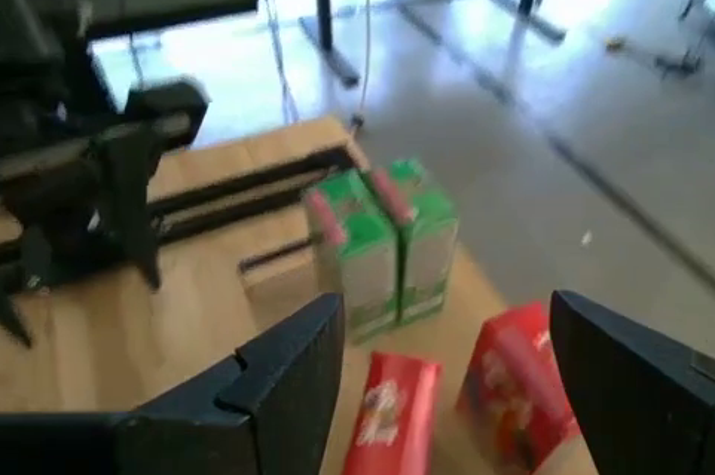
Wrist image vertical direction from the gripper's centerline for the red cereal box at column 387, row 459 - down
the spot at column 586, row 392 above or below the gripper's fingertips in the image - below
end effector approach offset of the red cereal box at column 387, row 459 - 7.2 centimetres
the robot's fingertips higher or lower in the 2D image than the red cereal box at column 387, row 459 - higher
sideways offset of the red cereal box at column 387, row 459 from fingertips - left 2.0 centimetres
